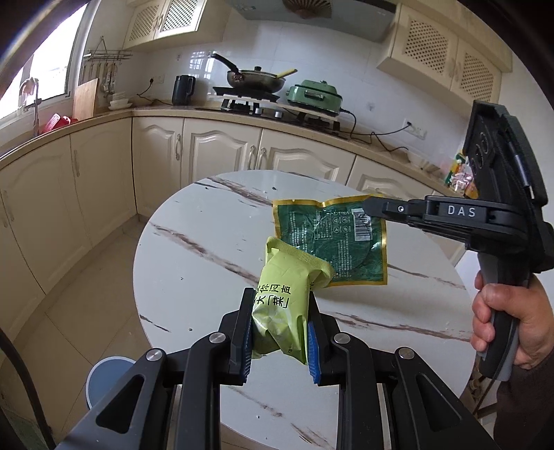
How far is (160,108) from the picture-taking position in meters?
0.969

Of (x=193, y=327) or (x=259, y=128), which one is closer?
(x=193, y=327)

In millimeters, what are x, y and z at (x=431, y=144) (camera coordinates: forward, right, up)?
(1190, 1095, 712)

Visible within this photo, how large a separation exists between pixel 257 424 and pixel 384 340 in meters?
0.153

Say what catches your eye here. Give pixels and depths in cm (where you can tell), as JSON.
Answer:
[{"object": "dark green foil packet", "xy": [332, 238]}, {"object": "light green snack wrapper", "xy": [284, 297], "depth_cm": 10.6}, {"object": "pale blue bin", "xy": [107, 377]}, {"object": "round white marble-look table", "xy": [194, 249], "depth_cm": 25.2}]

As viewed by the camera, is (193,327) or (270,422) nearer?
(270,422)

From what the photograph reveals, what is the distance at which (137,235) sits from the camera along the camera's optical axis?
128.9 cm

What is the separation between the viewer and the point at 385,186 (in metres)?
0.896

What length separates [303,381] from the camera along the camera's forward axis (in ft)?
0.502

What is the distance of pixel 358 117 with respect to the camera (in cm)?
122.8

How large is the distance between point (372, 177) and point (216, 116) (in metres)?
0.761

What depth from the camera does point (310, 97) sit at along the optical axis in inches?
32.97

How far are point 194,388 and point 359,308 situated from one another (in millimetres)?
216

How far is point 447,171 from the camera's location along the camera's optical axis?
1.064m

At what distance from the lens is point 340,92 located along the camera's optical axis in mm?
1164

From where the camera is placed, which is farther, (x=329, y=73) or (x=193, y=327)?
(x=329, y=73)

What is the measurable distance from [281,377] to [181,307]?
0.108 m

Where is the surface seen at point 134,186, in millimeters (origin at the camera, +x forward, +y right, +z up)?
(1198, -951, 375)
